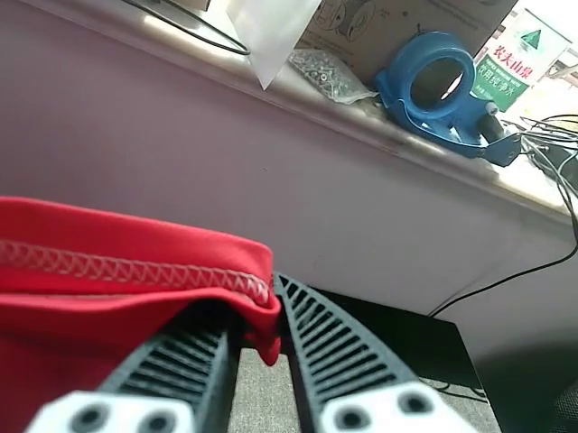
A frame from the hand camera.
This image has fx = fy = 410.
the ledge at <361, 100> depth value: 396 millimetres
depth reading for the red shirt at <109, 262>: 104 millimetres
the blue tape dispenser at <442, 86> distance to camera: 392 millimetres
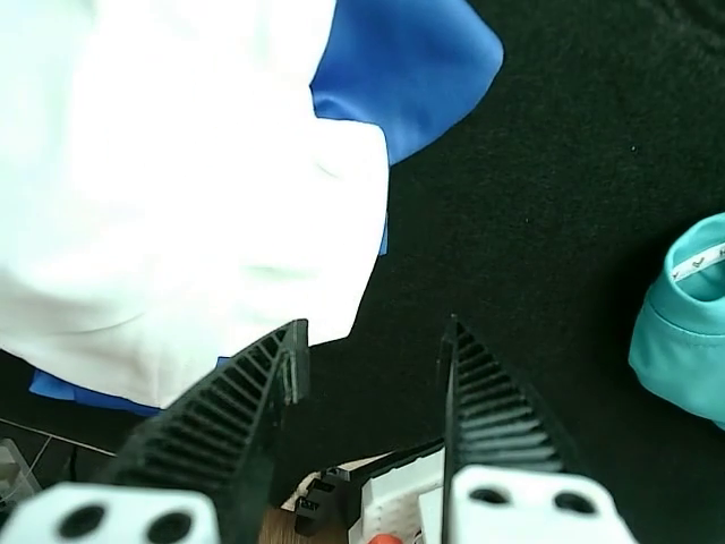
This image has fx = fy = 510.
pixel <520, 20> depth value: 184 millimetres
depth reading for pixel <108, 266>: 168 millimetres
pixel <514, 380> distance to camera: 104 millimetres
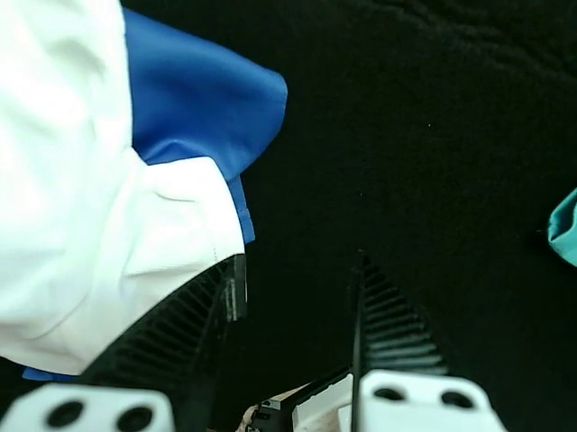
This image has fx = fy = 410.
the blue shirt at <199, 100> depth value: 165 millimetres
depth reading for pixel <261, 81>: 163 millimetres
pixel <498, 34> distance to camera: 189 millimetres
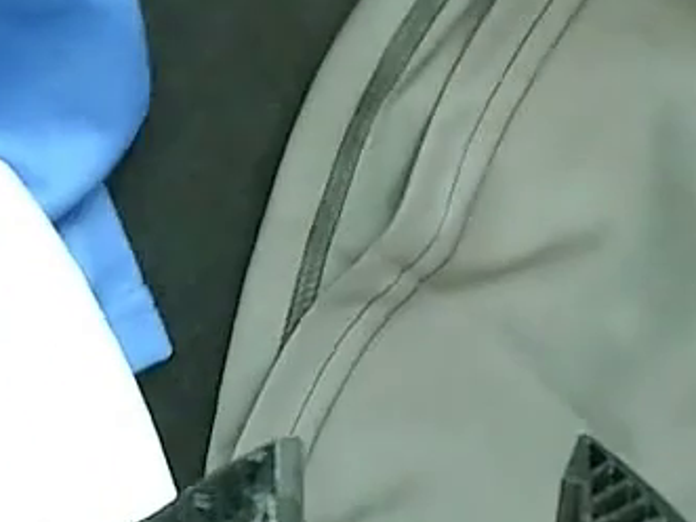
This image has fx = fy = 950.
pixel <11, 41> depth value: 204 millimetres
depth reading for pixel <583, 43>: 217 millimetres
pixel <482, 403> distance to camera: 243 millimetres
